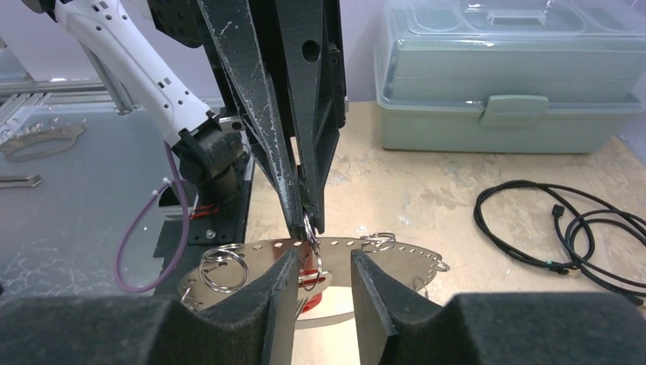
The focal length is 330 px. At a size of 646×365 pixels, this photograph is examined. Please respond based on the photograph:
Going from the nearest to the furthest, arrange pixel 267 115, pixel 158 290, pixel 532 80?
pixel 267 115
pixel 158 290
pixel 532 80

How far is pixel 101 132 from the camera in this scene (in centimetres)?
67.7

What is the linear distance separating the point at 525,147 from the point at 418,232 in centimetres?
27.3

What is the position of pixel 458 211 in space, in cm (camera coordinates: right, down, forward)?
(20.9, 3.9, 53.1)

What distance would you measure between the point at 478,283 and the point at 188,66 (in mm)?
684

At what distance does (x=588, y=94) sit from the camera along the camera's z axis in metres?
0.514

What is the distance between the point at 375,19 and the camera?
0.638m

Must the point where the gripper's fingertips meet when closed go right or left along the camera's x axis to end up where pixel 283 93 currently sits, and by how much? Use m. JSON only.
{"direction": "left", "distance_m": 0.019}

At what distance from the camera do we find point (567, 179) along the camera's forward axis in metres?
0.572

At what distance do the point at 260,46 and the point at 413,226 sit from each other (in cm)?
41.8

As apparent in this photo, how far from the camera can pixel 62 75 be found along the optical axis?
0.844 m

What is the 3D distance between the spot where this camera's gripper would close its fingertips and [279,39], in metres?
0.096

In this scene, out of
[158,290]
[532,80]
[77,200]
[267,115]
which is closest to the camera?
[267,115]

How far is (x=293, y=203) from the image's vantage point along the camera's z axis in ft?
0.480

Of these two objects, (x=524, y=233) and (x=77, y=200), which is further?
(x=77, y=200)

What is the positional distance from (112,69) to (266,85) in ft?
1.222

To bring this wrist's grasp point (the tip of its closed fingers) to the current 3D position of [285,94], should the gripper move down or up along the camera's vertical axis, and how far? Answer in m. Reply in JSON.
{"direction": "up", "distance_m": 0.070}

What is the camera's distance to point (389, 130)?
58.5 centimetres

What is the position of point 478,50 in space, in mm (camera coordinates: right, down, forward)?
(217, -198, 476)

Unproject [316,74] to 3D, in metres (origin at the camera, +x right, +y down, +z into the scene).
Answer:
(-0.006, -0.050, 0.146)

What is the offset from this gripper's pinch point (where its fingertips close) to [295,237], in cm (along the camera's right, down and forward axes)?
(-1.4, -0.3, 0.4)

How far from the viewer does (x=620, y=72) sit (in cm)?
48.9

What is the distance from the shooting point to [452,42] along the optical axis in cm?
47.3

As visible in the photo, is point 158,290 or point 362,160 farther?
point 362,160

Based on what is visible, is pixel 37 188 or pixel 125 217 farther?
pixel 37 188

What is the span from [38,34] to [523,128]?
1062 mm

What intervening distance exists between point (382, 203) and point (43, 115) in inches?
29.94
